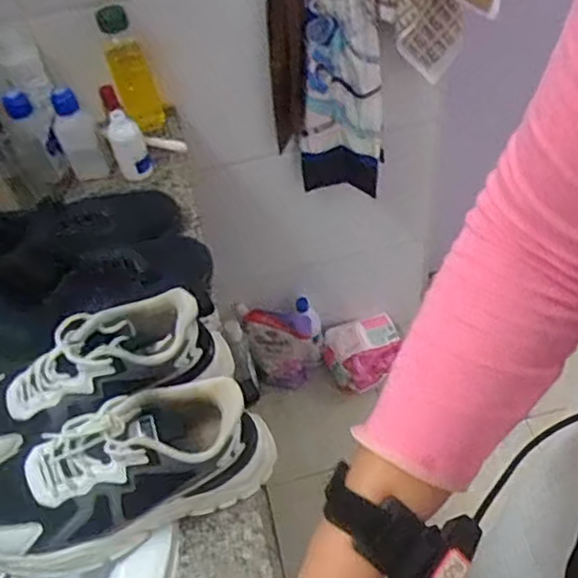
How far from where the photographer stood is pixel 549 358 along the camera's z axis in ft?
1.13

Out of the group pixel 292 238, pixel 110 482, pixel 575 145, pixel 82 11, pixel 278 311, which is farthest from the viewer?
pixel 278 311

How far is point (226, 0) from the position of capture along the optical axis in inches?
38.46

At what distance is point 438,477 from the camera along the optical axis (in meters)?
0.34

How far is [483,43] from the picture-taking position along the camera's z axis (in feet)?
3.56

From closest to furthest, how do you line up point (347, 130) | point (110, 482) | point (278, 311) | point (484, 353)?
1. point (484, 353)
2. point (110, 482)
3. point (347, 130)
4. point (278, 311)

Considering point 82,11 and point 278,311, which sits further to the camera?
point 278,311

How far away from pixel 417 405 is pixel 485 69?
0.94 metres

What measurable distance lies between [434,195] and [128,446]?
932 millimetres

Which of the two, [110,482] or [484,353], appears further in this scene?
[110,482]

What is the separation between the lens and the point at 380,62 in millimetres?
1014

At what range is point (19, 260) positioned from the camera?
76.9cm

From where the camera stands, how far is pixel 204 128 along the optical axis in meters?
1.12

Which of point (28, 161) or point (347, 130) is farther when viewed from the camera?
point (347, 130)

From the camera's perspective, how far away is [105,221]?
0.86 meters

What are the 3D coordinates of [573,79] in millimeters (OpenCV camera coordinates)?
(116, -84, 266)

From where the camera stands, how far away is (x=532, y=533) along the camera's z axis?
0.57 metres

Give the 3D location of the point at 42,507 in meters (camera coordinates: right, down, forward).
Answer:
(-0.212, 0.190, 0.556)

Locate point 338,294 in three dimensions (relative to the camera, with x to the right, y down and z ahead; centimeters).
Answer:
(11.9, 1.7, 154.8)

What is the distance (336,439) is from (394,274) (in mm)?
442

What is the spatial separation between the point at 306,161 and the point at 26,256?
57.8 centimetres

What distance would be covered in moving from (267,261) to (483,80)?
1.797 feet

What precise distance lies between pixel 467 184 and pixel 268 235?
0.41 meters
